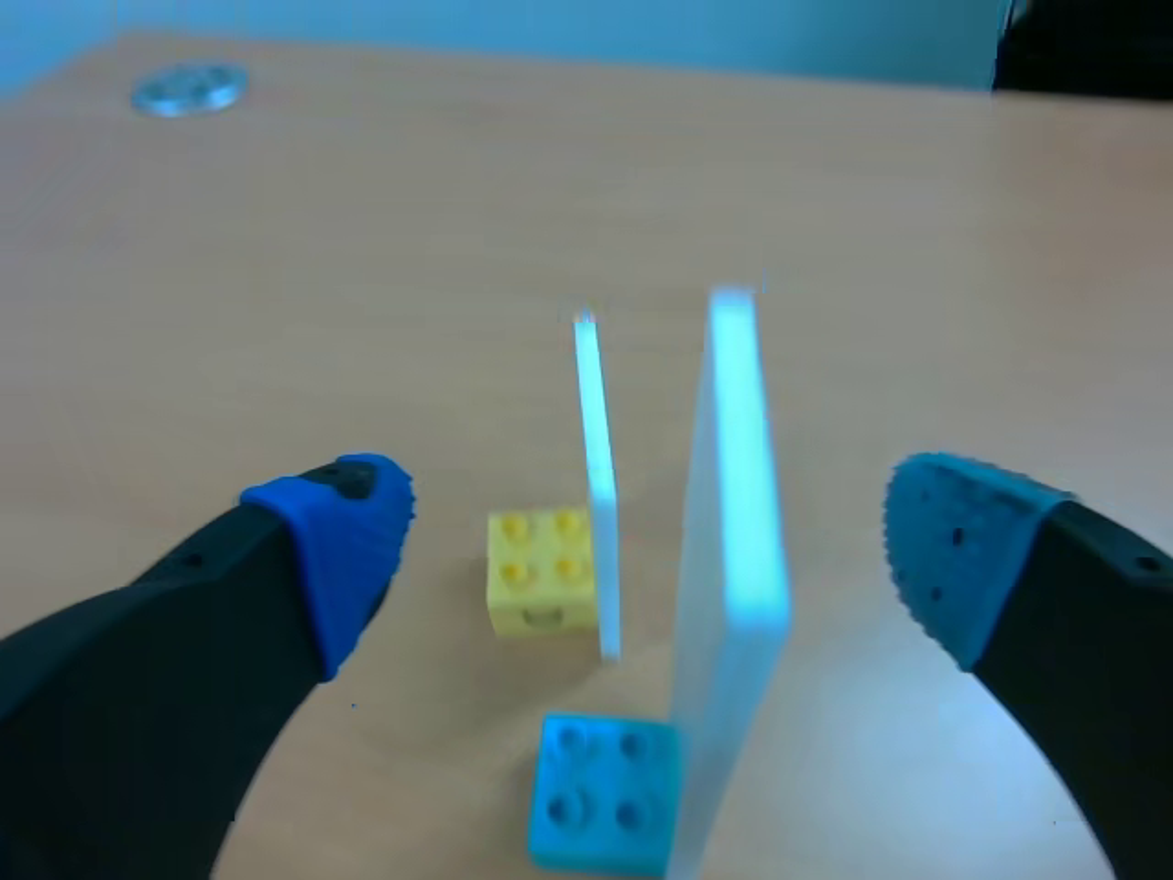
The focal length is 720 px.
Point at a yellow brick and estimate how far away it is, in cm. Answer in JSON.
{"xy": [539, 594], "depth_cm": 20.5}
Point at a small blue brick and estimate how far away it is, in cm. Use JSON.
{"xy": [609, 770], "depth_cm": 16.4}
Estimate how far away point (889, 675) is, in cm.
21.0
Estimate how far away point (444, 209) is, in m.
0.373
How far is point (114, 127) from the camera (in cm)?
43.5
